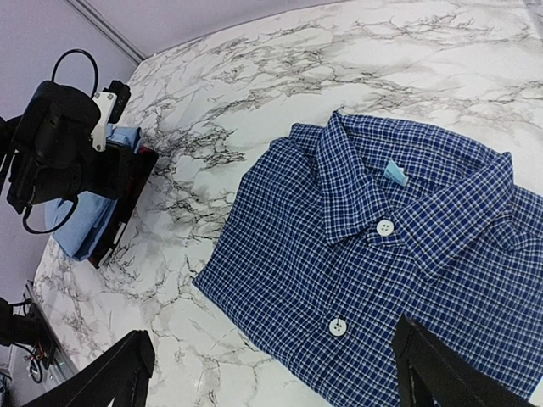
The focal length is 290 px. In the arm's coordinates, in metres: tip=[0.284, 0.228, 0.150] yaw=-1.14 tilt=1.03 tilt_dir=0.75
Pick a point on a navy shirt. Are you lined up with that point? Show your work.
Navy shirt: pixel (280, 237)
Going straight down, the gripper lands at: (343, 344)
Offset right in the picture: about -0.045 m
Offset up in the picture: about 0.089 m
Picture right, in the arm's axes = (cos(yaw), sin(yaw)) = (cos(-1.14), sin(-1.14)) = (0.418, -0.909)
Picture up, in the arm's axes = (-sin(yaw), cos(yaw)) = (0.909, 0.418)
Move = offset right * picture right + offset up * picture up = -0.045 * (0.418, -0.909) + 0.089 * (0.909, 0.418) = (0.062, 0.078) m
Goal = tip + move = (0.284, 0.228) + (0.062, 0.078) = (0.346, 0.306) m
Distance to move = sqrt(0.062^2 + 0.078^2) = 0.100 m
Lined up (within 0.02 m)? 0.100 >= 0.02, so no
